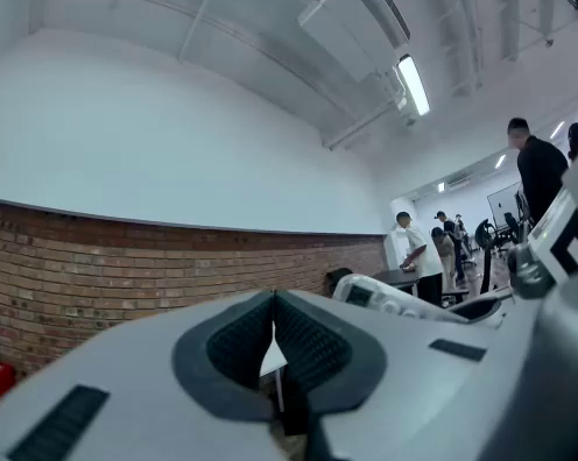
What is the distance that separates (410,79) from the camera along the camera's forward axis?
1.43 metres

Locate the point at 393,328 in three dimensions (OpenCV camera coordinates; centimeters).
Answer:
(4.6, 4.4, 6.9)

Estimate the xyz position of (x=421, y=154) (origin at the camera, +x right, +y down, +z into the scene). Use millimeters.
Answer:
(2581, -1371, 2800)

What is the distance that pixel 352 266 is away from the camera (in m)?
2.29

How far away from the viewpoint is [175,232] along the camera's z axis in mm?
959

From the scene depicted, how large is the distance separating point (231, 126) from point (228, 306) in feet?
5.11

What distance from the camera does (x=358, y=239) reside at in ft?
8.44

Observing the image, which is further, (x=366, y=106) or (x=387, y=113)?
(x=366, y=106)

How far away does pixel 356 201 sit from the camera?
2.55 meters

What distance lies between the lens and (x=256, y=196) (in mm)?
1296

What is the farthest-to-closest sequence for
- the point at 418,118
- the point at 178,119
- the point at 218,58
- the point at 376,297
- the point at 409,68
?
1. the point at 418,118
2. the point at 409,68
3. the point at 218,58
4. the point at 178,119
5. the point at 376,297

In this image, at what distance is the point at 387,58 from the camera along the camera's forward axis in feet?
3.46

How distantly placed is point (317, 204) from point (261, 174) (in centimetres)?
72.1

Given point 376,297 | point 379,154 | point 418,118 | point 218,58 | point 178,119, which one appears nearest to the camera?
point 376,297

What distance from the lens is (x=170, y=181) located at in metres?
0.86

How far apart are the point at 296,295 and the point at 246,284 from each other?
1.21 metres

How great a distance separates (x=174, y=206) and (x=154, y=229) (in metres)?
0.20

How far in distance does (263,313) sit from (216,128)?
4.775ft

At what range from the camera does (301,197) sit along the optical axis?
5.472 ft

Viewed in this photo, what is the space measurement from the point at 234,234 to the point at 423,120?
3.86 m

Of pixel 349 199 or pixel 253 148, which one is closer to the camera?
pixel 253 148

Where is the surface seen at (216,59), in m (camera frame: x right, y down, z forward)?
(-0.663, -1.610, 1.116)

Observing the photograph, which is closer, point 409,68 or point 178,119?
point 178,119
